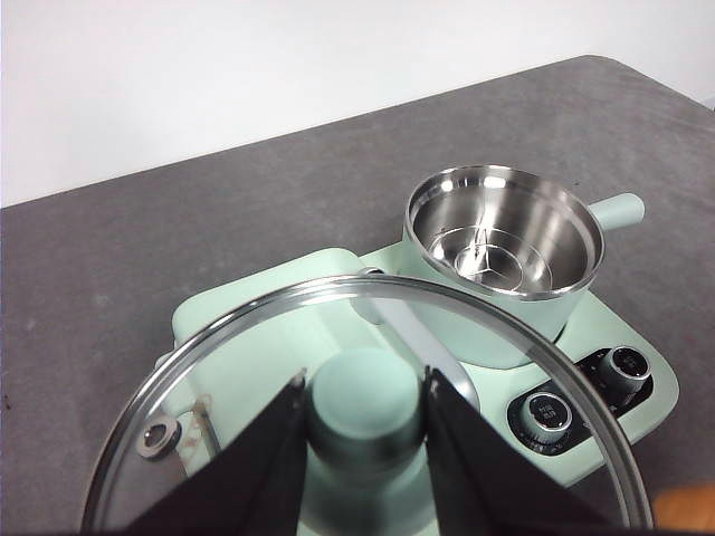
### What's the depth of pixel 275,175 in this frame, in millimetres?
Measured from the camera, pixel 275,175 is 667 millimetres away.

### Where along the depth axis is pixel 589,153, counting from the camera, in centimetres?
The camera is separated from pixel 589,153 by 74.5 centimetres.

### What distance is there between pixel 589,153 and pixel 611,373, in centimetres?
Going straight from pixel 589,153 to pixel 611,373 covers 44.9 centimetres.

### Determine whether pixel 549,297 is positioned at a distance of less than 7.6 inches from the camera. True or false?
False.

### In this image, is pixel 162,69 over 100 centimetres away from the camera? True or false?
False.

